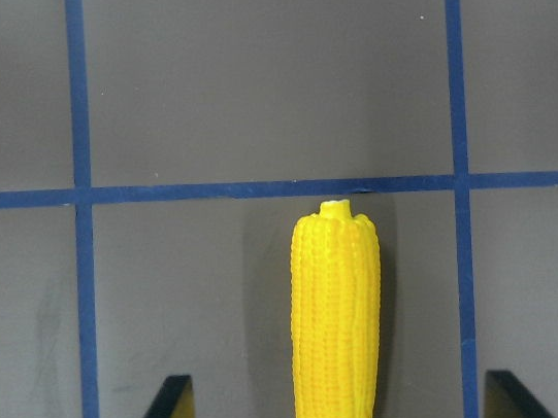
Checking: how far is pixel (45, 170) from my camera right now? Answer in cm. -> 29.3 cm
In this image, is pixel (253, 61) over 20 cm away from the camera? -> Yes
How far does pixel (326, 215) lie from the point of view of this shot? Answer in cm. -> 26.5 cm
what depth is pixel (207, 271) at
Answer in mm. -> 296 mm
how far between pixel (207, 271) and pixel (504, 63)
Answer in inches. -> 9.0 in
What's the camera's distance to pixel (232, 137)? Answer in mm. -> 296 mm
